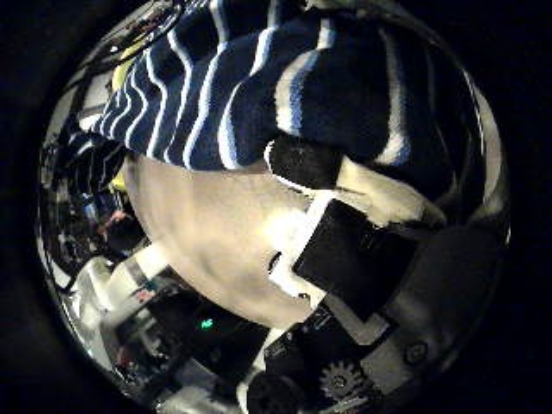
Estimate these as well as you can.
Input: distance camera the spot at pixel (226,209)
Use metres.
Output: 0.080 meters
Input: distance the spot at pixel (197,250) and the spot at pixel (209,95)
Use metres.
Output: 0.136 meters
Input: How far is the spot at pixel (168,183) away from the spot at pixel (326,131) in metres?
Output: 0.137 meters
